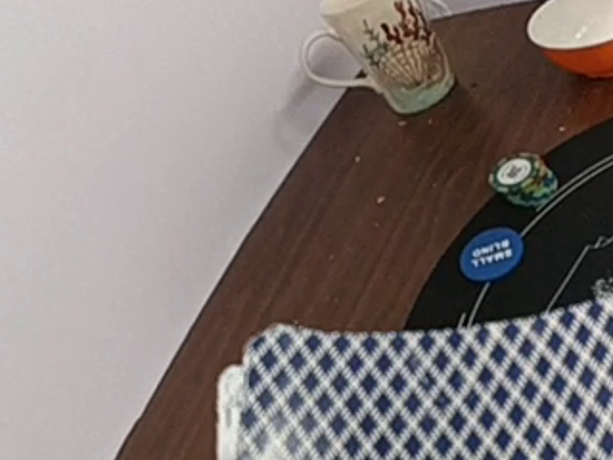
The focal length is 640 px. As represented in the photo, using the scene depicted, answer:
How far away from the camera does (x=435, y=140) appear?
0.596 meters

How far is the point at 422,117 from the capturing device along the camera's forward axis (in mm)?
638

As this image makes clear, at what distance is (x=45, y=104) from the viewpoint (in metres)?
0.550

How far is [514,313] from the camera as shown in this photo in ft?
1.320

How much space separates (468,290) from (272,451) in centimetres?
37.4

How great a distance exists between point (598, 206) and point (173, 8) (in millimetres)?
456

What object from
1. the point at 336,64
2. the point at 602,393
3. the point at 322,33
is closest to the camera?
the point at 602,393

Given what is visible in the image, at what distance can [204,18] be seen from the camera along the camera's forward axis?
0.660 metres

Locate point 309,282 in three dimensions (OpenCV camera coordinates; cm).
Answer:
(0.3, 4.6, 55.9)

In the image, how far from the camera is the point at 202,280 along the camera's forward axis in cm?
65.1

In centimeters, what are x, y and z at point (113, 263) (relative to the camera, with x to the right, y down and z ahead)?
(-18.1, 2.7, 58.9)

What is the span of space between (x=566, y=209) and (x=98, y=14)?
0.456m

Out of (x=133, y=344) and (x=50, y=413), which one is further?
(x=133, y=344)

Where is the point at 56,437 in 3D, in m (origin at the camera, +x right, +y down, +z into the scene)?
(-0.233, 0.177, 0.537)

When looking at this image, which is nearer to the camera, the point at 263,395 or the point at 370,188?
the point at 263,395

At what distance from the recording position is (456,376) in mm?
79

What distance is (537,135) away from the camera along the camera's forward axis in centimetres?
51.8

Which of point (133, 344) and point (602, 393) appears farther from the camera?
point (133, 344)

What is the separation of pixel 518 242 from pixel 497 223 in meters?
0.034

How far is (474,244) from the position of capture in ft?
1.514

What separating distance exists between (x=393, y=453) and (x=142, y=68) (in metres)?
0.595

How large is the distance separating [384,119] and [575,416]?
2.056 ft

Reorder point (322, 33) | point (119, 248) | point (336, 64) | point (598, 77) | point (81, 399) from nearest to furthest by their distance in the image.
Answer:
point (598, 77)
point (81, 399)
point (119, 248)
point (322, 33)
point (336, 64)
